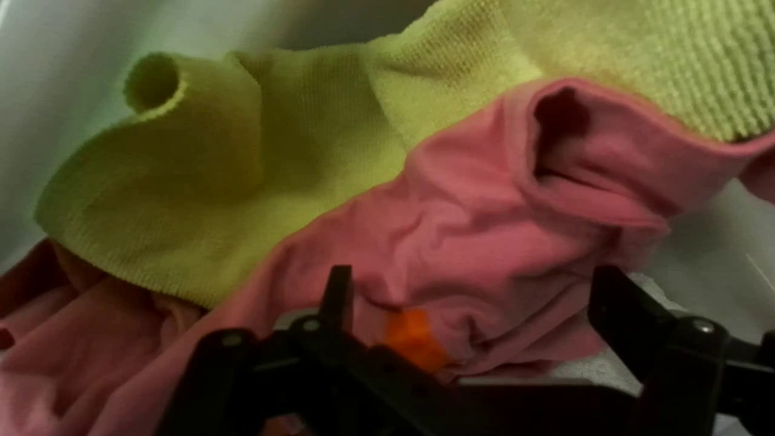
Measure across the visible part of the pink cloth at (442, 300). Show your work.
True size ~ 8.8 cm
Edges: (367, 193), (490, 368)
Size in pixels = sqrt((490 - 367)**2 + (368 - 193)**2) = 214 px
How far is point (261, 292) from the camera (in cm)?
16.5
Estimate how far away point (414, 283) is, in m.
0.168
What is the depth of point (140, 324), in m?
0.173
